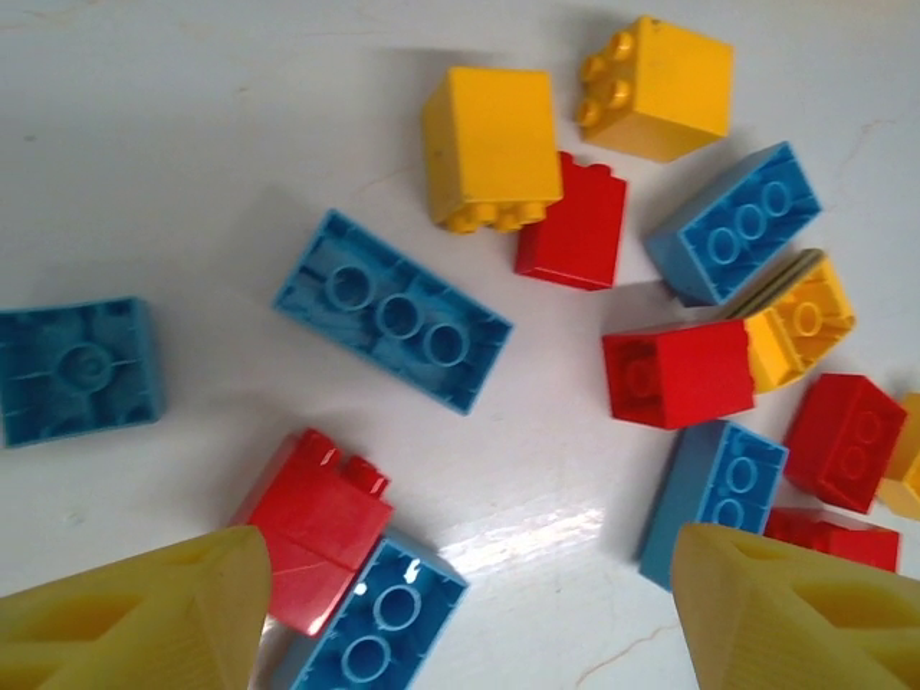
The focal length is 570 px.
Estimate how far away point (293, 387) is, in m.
0.172
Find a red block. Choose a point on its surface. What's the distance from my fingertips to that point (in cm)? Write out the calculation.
Where the fingertips would meet: pixel (470, 554), depth ~ 9.4 cm
Red block: pixel (569, 247), depth ~ 18.7 cm
Ahead = object depth - fingertip depth = 18.7 - 9.4 = 9.3 cm
Right of the fingertips ~ 3.5 cm
Down from the fingertips ~ -6.7 cm
Straight-line distance = sqrt(ahead**2 + right**2 + down**2) = sqrt(9.3**2 + 3.5**2 + (-6.7)**2) = 12.0 cm
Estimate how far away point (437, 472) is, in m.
0.188
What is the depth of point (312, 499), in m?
0.144
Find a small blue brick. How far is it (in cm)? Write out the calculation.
Position in the image: (78, 362)
Edge pixels: (69, 305), (86, 433)
Apparent size = sqrt((86 - 69)**2 + (433 - 305)**2) = 129 px
Physical size ~ 3.1 cm
Depth = focal length * physical size / apparent size = 570 * 3.1 / 129 = 13.7 cm
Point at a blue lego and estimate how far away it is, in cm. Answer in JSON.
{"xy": [729, 230], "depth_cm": 20.2}
